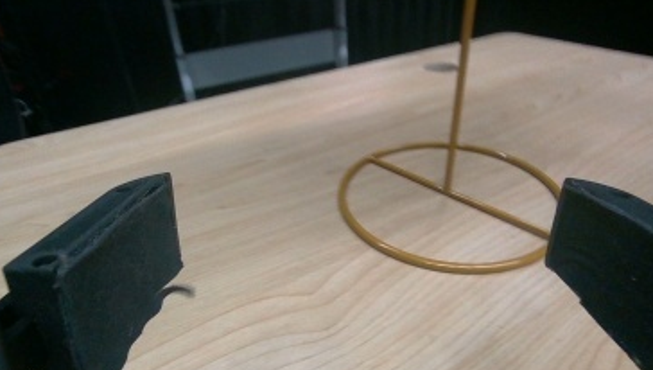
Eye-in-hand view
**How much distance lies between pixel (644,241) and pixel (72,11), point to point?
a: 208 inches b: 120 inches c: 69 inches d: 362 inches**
c: 69 inches

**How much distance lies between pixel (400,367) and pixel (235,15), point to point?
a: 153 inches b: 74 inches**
b: 74 inches

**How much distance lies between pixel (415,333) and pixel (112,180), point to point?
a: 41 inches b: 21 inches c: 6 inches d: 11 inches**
d: 11 inches

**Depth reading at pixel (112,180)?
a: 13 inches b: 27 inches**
a: 13 inches

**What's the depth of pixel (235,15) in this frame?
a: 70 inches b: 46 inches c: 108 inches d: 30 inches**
a: 70 inches

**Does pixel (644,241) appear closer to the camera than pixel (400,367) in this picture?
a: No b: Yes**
b: Yes

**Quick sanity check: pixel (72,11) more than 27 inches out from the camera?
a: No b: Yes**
b: Yes

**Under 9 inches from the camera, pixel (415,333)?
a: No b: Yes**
b: Yes

